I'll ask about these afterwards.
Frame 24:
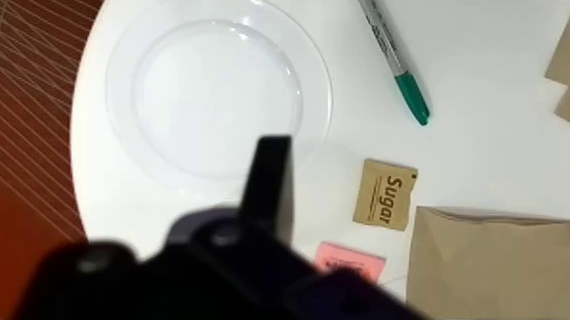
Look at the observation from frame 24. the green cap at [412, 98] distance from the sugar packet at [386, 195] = 0.098 meters
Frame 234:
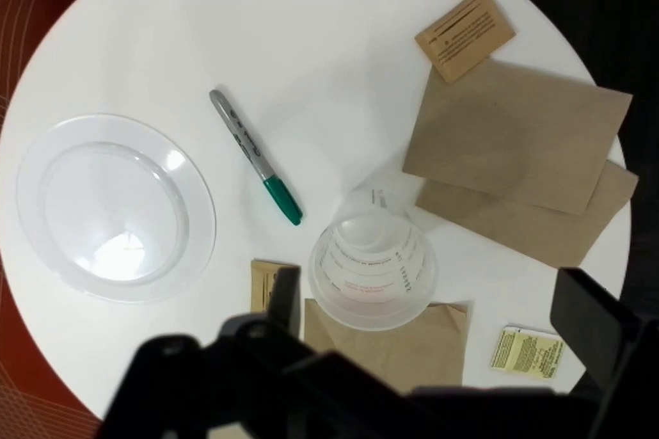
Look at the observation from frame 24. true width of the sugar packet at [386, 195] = 0.047 meters
